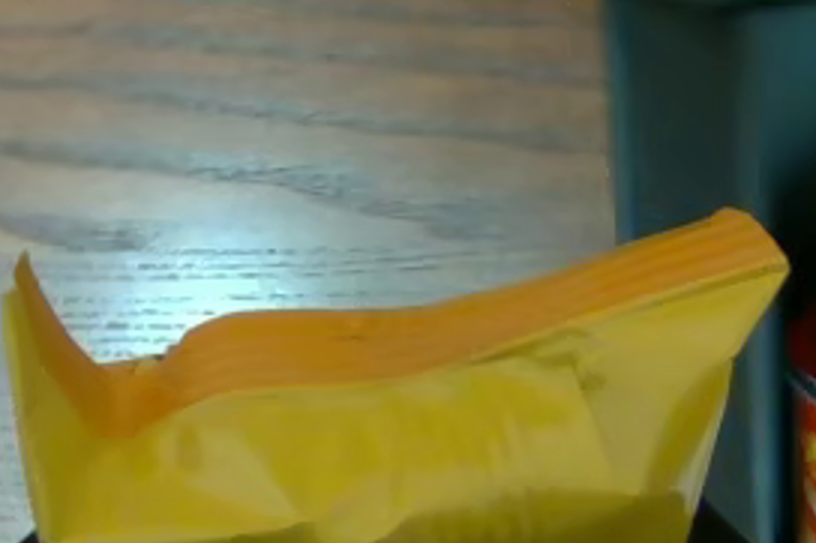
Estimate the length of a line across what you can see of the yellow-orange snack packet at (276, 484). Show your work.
Real size ≈ 4.9 cm
Opposite edges: (35, 501), (708, 454)
Apparent size = √((708 - 35)² + (501 - 454)²) = 675 px
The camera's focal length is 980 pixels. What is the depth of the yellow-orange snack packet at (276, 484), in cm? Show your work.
Distance from the camera = focal length × real size / apparent size = 980 × 4.9 / 675 = 7.1 cm
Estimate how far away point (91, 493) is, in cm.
6.7
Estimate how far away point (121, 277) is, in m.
0.223
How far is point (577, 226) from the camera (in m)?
0.215
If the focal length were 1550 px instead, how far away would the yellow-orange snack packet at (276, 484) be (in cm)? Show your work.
Distance from the camera = focal length × real size / apparent size = 1550 × 4.9 / 675 = 11.3 cm
